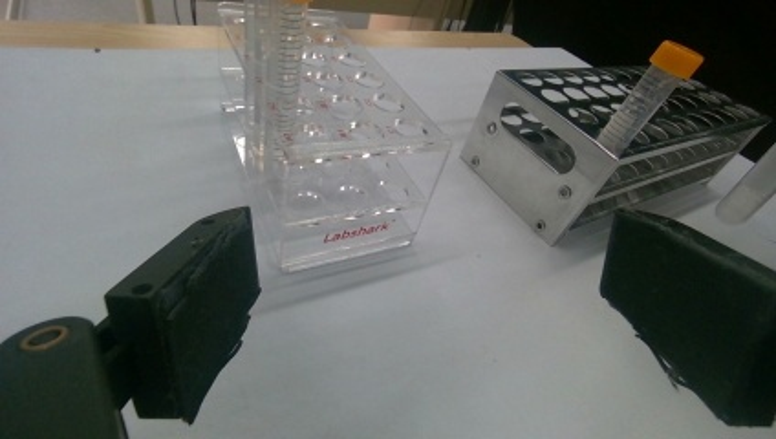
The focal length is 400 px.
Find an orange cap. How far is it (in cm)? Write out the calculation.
Location: (674, 59)
Endpoints: (658, 50), (696, 68)
Apparent size = √((696 − 658)² + (68 − 50)²) = 42 px
Real size ≈ 2.0 cm
Depth = focal length × real size / apparent size = 400 × 2.0 / 42 = 19.0 cm
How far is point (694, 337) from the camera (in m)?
0.064
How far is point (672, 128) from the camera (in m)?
0.266
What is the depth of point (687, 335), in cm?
6.5
